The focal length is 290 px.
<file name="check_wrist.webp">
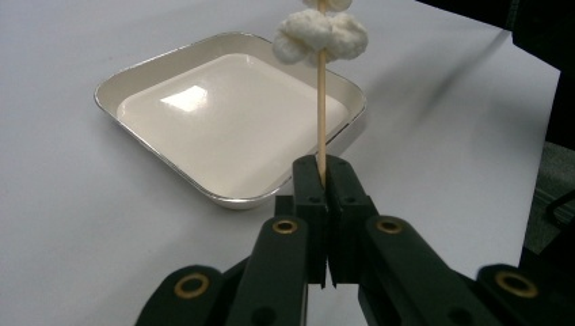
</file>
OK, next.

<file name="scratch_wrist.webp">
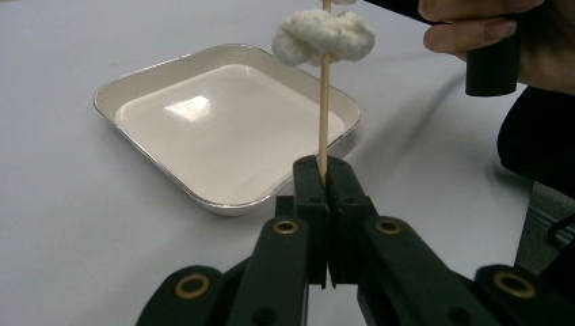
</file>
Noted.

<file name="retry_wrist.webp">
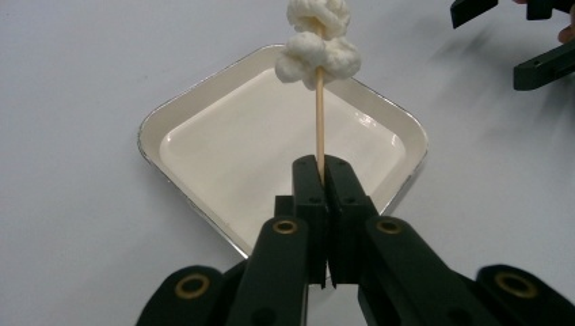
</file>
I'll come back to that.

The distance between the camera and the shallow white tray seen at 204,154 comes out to 19.4 cm.
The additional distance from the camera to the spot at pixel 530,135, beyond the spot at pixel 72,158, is 4.9 cm.
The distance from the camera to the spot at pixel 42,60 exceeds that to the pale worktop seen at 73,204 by 6.4 cm.
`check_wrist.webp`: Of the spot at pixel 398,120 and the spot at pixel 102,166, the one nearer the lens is the spot at pixel 102,166.
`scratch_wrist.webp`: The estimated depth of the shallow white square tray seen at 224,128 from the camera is 21.4 cm.
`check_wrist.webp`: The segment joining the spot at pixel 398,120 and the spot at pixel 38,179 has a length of 24.6 cm.
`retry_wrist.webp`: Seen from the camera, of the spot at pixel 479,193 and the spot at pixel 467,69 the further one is the spot at pixel 467,69.
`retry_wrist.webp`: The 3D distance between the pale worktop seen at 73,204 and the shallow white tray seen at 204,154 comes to 7.9 cm.
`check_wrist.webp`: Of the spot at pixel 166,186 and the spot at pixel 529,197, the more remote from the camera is the spot at pixel 529,197.
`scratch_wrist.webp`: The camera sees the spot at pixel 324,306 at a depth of 13.7 cm.
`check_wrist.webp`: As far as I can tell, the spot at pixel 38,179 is 16.1 cm from the camera.
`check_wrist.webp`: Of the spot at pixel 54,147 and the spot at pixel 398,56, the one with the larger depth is the spot at pixel 398,56.
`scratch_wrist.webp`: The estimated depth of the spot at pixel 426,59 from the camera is 36.7 cm.
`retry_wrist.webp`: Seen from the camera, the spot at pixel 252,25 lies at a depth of 28.6 cm.
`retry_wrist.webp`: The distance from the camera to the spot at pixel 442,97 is 25.1 cm.
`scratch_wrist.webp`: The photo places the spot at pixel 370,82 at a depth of 30.1 cm.
